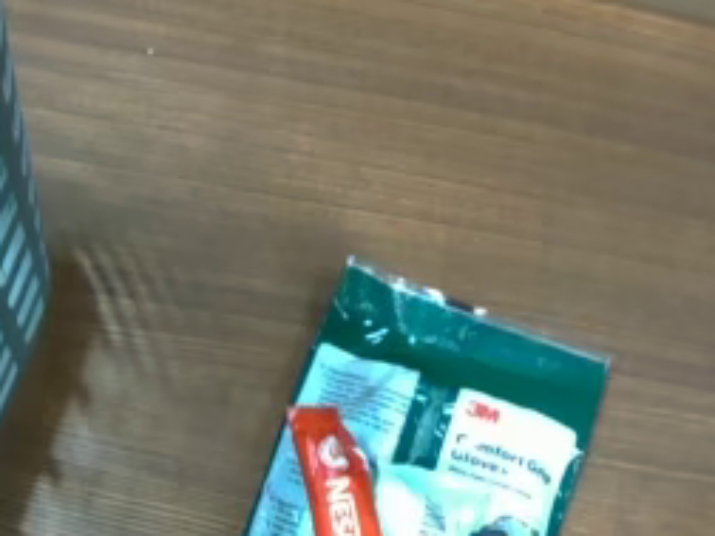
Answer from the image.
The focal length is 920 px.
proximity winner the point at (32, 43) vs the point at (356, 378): the point at (356, 378)
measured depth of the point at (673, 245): 49.2cm
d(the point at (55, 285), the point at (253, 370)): 10.6cm
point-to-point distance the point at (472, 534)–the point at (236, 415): 12.1cm
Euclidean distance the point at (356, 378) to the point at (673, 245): 19.1cm
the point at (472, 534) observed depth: 39.9cm
